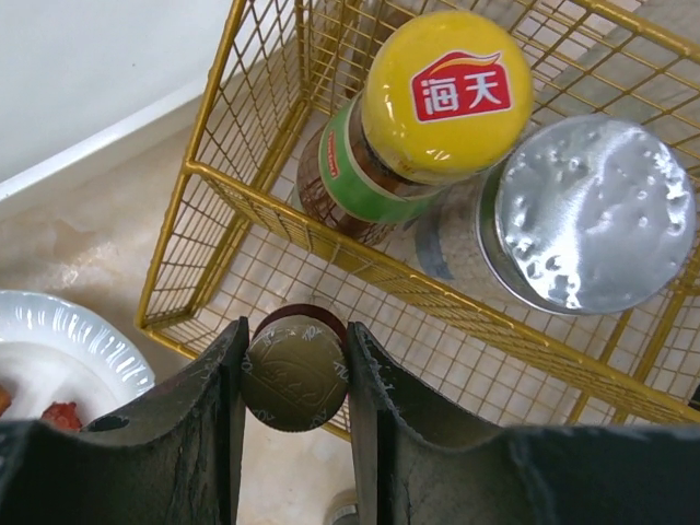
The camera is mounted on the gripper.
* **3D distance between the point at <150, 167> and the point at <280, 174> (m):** 0.094
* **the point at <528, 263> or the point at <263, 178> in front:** point at <528, 263>
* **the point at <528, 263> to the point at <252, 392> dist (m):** 0.086
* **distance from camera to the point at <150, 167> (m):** 0.310
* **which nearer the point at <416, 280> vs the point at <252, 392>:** point at <252, 392>
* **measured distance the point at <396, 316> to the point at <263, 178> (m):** 0.124
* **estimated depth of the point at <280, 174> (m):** 0.292
